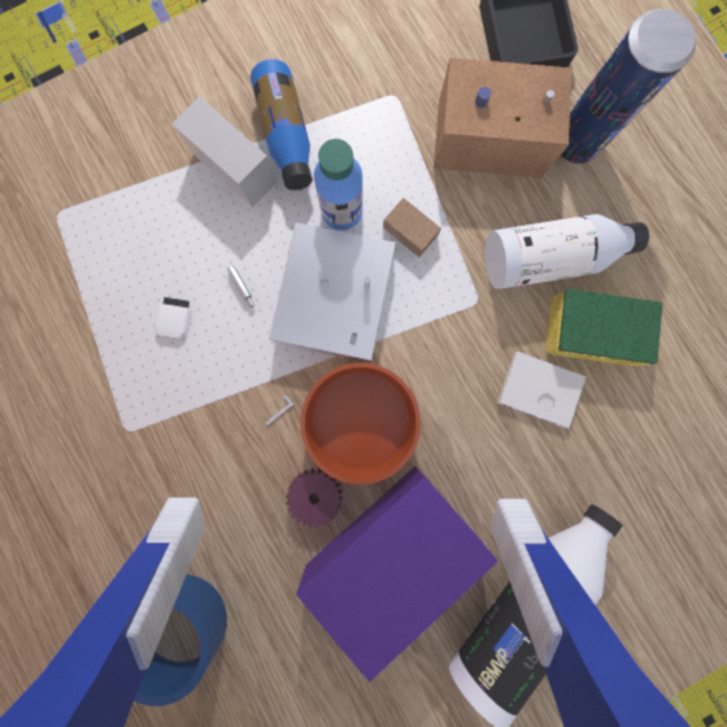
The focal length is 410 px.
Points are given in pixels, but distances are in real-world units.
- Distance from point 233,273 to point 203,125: 5.6 in
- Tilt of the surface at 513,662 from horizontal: 18 deg
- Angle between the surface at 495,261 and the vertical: 0 deg
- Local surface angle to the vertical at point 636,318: 90 deg
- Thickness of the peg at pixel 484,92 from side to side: 0.5 in
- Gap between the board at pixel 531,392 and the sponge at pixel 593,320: 0.4 in
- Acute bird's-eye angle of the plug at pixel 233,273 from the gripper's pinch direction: 59 deg
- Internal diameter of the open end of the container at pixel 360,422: 4.1 in
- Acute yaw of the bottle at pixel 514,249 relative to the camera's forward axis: 80 deg
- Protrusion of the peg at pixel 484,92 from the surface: 0.5 in
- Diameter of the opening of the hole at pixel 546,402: 0.7 in
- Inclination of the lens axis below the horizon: 85 deg
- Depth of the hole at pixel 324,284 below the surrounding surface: 0.2 in
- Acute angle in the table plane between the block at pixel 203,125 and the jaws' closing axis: 42 deg
